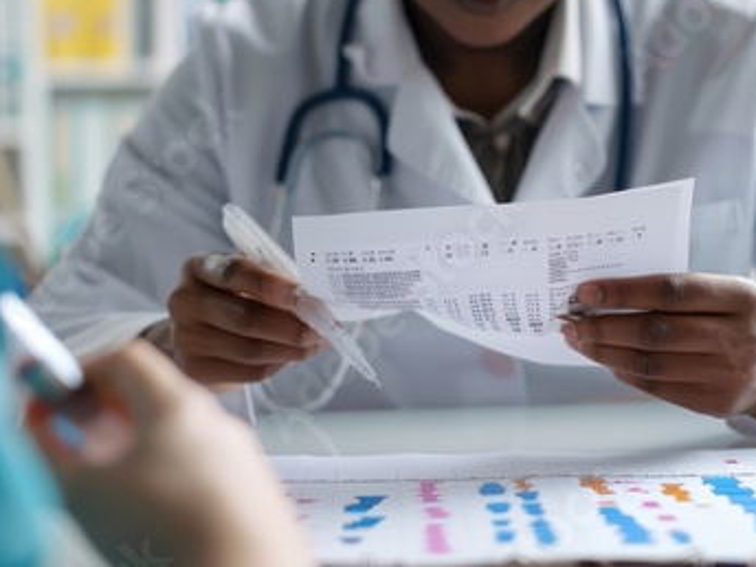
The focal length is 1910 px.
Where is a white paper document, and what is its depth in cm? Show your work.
Location: (493, 260)
Edge pixels: (304, 278), (686, 247)
Apparent size = sqrt((686 - 304)^2 + (278 - 247)^2) = 383 px
True size: about 20.5 cm
Depth = focal length * true size / apparent size = 1910 * 20.5 / 383 = 102.2 cm
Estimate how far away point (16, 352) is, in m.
0.70
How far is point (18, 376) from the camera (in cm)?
68.6
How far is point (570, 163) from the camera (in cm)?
136.5
